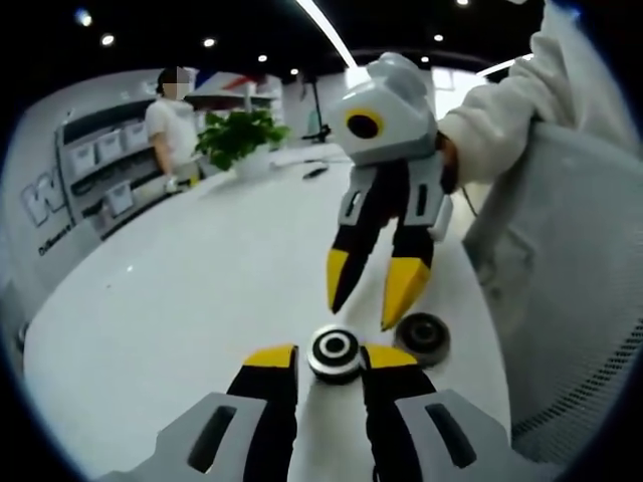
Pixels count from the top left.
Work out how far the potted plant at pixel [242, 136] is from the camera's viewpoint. The potted plant at pixel [242, 136] appears at a camera distance of 62.5 cm.
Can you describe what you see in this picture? Two grippers with yellow-tipped black fingers are working near two small round parts on a white table, with a potted plant, a standing person and shelves of bins in the background.
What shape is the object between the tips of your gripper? Round, like a ring
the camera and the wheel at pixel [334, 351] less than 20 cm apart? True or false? True
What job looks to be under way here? Handling small round parts with grippers
